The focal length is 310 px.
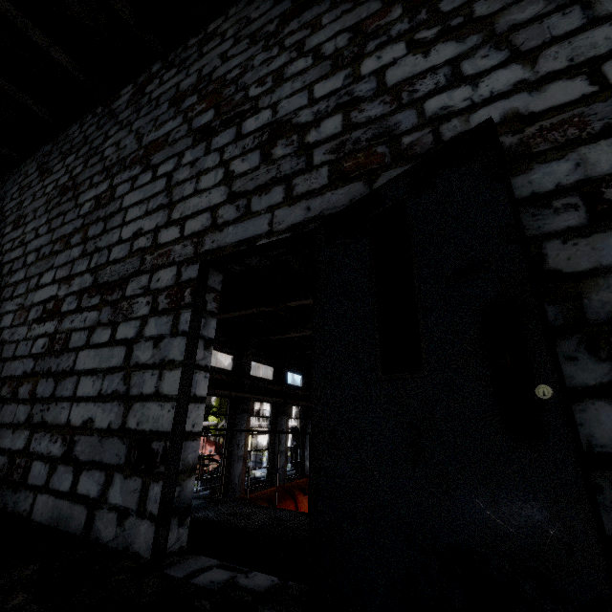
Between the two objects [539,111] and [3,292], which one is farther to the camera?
[3,292]

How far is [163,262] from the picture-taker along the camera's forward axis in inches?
118

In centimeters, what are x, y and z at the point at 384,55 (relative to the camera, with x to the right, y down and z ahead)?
(64, -203, 248)

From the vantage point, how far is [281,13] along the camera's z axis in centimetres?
354

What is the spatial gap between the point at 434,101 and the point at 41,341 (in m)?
4.70

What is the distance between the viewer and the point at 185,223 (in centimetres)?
304

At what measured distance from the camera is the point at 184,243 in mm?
2938

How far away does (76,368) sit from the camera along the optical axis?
3.11 metres

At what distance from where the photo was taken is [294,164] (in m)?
2.56

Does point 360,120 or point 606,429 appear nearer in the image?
point 606,429

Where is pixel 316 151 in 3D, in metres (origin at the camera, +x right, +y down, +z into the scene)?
(0.08, -1.26, 2.49)

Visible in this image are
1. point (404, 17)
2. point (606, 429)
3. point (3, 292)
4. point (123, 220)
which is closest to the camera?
point (606, 429)

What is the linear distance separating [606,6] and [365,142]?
1.46 meters

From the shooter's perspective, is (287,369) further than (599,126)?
Yes

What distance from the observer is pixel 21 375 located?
3.61m

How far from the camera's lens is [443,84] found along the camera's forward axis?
2.11 metres

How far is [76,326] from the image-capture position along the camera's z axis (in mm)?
3377

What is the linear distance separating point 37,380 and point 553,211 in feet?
15.7

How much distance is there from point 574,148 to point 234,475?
19.3 meters

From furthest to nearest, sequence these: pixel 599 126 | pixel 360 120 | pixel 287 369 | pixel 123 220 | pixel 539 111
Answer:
pixel 287 369 > pixel 123 220 > pixel 360 120 > pixel 539 111 > pixel 599 126

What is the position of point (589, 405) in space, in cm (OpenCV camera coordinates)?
(114, 40, 123)

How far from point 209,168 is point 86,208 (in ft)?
7.99

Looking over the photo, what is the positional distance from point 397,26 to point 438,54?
2.02ft
